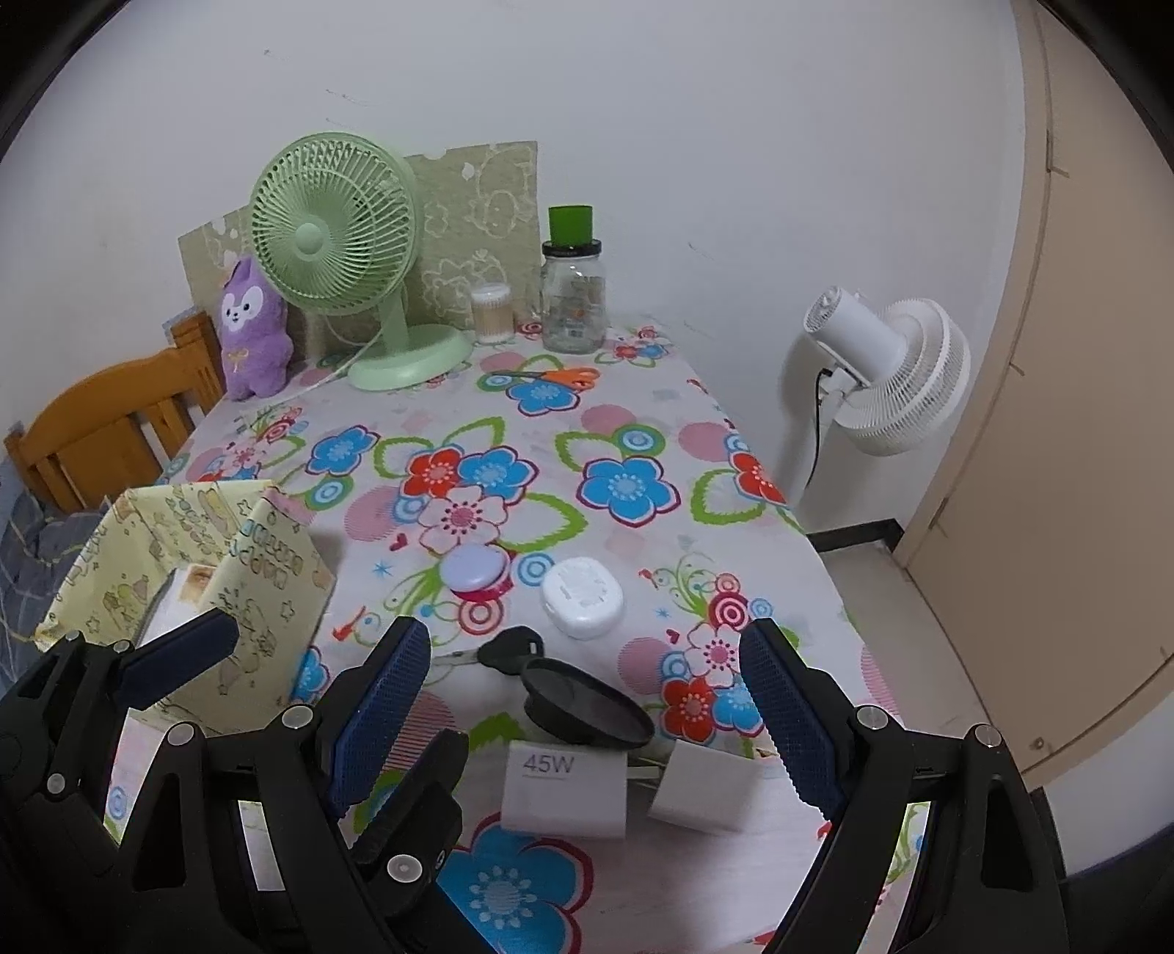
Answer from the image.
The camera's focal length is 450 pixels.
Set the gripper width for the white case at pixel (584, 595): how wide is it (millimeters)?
around 46 millimeters

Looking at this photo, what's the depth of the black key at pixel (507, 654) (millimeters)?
around 249 millimeters

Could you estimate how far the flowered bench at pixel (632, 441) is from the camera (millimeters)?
around 409 millimeters

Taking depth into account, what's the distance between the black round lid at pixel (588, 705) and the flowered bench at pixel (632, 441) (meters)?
around 0.258 meters

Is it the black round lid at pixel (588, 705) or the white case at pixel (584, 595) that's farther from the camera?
the white case

